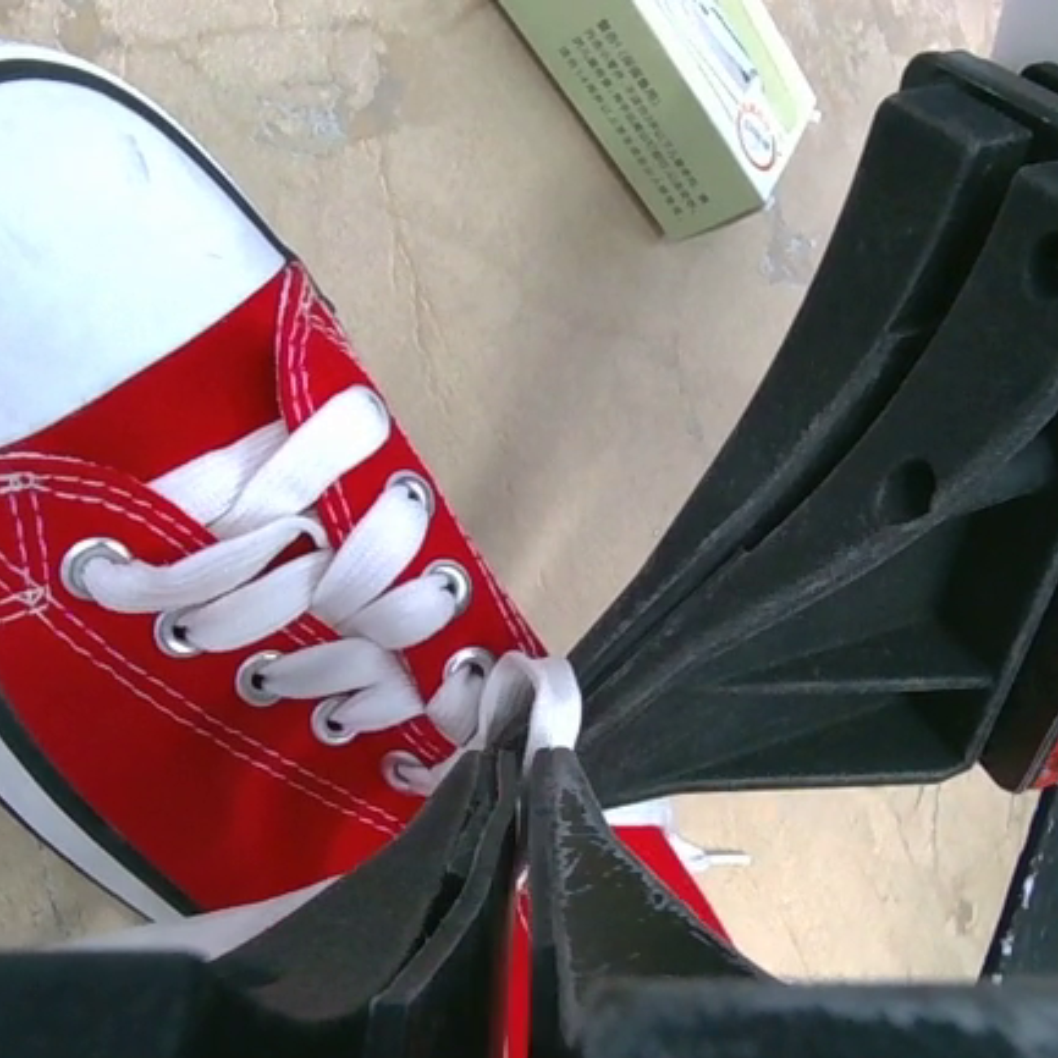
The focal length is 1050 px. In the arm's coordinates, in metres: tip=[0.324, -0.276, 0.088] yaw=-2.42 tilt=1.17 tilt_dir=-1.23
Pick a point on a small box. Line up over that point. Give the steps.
Small box: at (680, 79)
Where the gripper would land: (352, 779)
Error right in the picture ≈ 0.076 m
Error up in the picture ≈ 0.171 m
Picture right, in the arm's axes = (cos(yaw), sin(yaw)) = (cos(-2.42), sin(-2.42)) = (-0.751, -0.661)
Picture up, in the arm's axes = (-sin(yaw), cos(yaw)) = (0.661, -0.751)
Move = error right × picture right + error up × picture up = 0.076 × (-0.751, -0.661) + 0.171 × (0.661, -0.751) = (0.056, -0.179) m
Target = tip + move = (0.324, -0.276) + (0.056, -0.179) = (0.380, -0.455) m
Length of the move = √(0.056² + (-0.179)²) = 0.188 m
Lined up already (within 0.02 m)? 0.188 ≥ 0.02, so no
